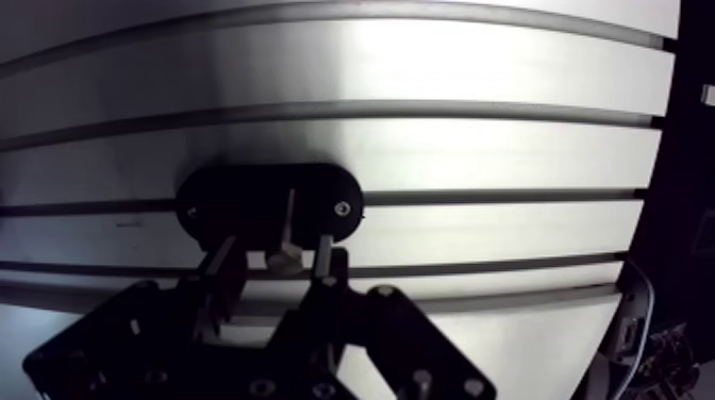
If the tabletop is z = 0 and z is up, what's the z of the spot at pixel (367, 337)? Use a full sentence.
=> Measured up from the tabletop, the spot at pixel (367, 337) is at 10.9 centimetres.
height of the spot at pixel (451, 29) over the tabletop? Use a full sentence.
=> Measured up from the tabletop, the spot at pixel (451, 29) is at 0.0 centimetres.
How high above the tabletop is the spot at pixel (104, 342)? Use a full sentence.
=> Measured up from the tabletop, the spot at pixel (104, 342) is at 12.6 centimetres.
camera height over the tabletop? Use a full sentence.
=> The camera is 19.8 centimetres above the tabletop.
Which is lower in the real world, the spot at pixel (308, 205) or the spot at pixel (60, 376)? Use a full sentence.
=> Of the spot at pixel (308, 205) and the spot at pixel (60, 376), the spot at pixel (308, 205) is lower.
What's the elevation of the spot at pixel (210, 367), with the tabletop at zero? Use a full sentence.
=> The spot at pixel (210, 367) is 13.7 centimetres above the tabletop.
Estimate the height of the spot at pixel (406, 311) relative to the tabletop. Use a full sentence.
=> Measured up from the tabletop, the spot at pixel (406, 311) is at 10.8 centimetres.
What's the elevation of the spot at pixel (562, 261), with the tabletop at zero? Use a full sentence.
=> The spot at pixel (562, 261) is 0.0 centimetres above the tabletop.
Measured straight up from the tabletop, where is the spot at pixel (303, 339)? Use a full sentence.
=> Relative to the tabletop, the height of the spot at pixel (303, 339) is 12.5 centimetres.
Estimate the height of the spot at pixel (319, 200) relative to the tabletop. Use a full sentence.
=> Measured up from the tabletop, the spot at pixel (319, 200) is at 1.6 centimetres.
